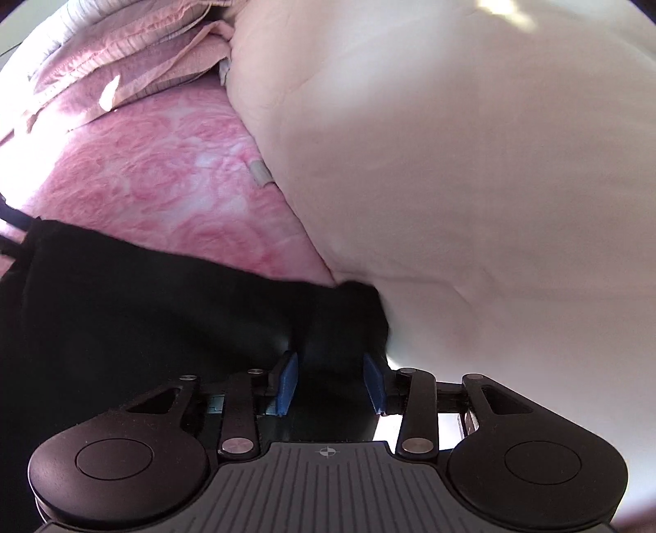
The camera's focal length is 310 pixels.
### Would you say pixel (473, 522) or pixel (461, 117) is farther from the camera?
I'd go with pixel (461, 117).

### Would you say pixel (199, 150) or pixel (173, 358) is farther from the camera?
I'd go with pixel (199, 150).

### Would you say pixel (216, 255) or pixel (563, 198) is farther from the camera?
I'd go with pixel (216, 255).

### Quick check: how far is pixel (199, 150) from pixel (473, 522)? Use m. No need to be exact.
0.40 m

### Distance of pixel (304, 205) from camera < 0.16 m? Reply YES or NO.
NO

